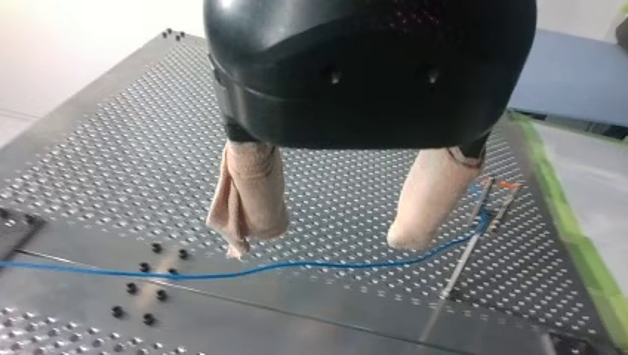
**Question:** What's the distance from my viewpoint to the spot at pixel (25, 142) in centimeters? Round it.
**Answer:** 61

**Question:** distance camera the spot at pixel (320, 224)
Report lengths in centimeters. Round it.
**Answer:** 59

**Question:** Is the upright rod located at (464, 259) nearer to the camera than the spot at pixel (188, 70), or the other way round?
**Answer:** upright rod located at (464, 259)

**Question:** what is distance of the spot at pixel (206, 265) to the camera
Report lengths in centimeters. Round it.
**Answer:** 50

**Question:** For this image, determine the depth of the spot at pixel (36, 39). Report lengths in centimeters. Round it.
**Answer:** 158

**Question:** What distance is the spot at pixel (291, 200) from the camera at in centimeters? Round it.
**Answer:** 62

